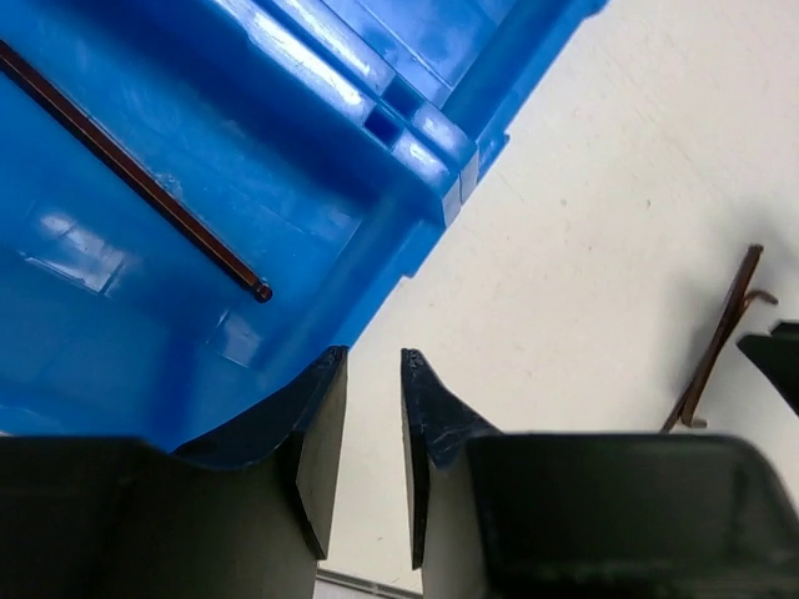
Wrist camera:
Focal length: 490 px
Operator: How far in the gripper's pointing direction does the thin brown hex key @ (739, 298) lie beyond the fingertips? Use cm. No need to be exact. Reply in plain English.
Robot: Moving straight along its axis, the tool tip reaches the level of the thin brown hex key @ (739, 298) after 17 centimetres.
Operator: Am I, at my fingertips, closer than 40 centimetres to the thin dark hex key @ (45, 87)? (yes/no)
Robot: Yes.
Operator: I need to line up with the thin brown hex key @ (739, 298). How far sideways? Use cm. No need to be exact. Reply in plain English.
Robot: The lateral shift required before the jaws line up with the thin brown hex key @ (739, 298) is 29 centimetres right.
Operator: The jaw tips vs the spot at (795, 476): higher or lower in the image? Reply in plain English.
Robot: The jaw tips are higher in the image.
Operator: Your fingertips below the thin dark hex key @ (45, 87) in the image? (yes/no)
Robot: Yes.
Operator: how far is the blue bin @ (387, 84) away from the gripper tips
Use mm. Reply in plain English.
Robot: Measured from the fingertips, the blue bin @ (387, 84) is 87 millimetres away.
